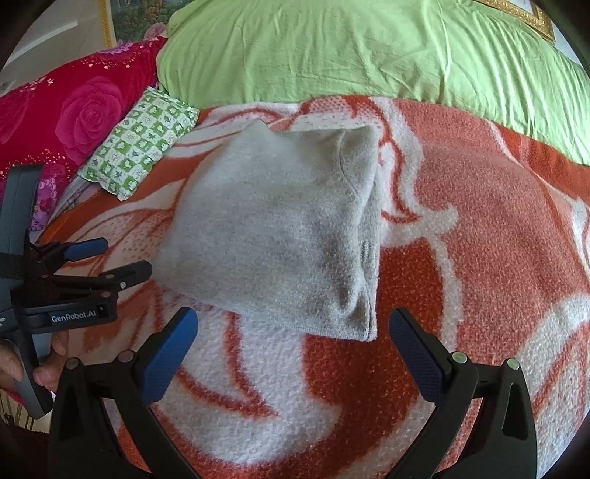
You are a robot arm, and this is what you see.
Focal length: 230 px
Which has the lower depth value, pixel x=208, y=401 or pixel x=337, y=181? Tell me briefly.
Pixel x=208, y=401 is nearer.
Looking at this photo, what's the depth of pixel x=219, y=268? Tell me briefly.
About 18.7cm from the camera.
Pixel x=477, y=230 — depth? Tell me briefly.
Around 21.0cm.
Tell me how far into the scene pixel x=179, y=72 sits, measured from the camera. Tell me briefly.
About 44.8cm from the camera.
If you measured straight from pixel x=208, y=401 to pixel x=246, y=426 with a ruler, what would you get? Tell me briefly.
Straight line: 3.8cm.
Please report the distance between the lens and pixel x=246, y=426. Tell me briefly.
I'd say 13.1cm.
